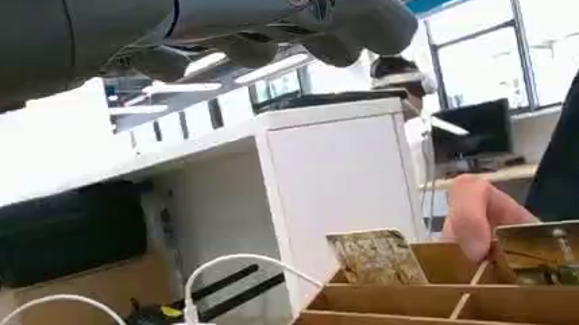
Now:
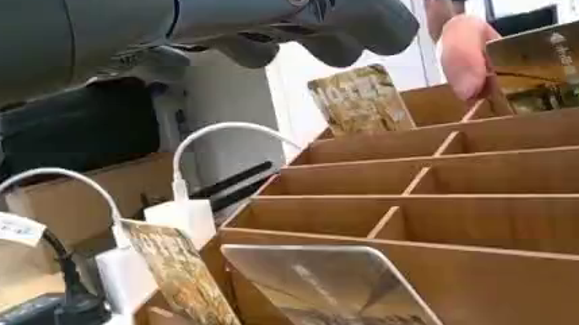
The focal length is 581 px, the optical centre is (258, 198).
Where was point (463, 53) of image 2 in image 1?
[470, 220]
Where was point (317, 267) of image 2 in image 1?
out of view
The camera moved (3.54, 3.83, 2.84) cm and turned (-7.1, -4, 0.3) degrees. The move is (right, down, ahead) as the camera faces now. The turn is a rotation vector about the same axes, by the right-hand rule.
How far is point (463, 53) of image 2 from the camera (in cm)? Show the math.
Same point in image 1: (470, 220)
Lens distortion: small
Without the rotation = (470, 220) rotated by (7.1, 4, -0.3) degrees = (518, 146)
Disparity in y = 146 − 53 = 93 px
Pixels from centre = 146 − 198 = -52 px
Depth = (focal length × move down − pixels from centre × move ahead) / disparity = (581 × 3.83 − (-52) × 2.84) / 93 = (2225.23 − (-147.68)) / 93 = 2372.91 / 93 = 25.5 cm
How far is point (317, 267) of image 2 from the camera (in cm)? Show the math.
Same point in image 1: out of view, so can't triangulate
Depth ≈ 11.5 cm
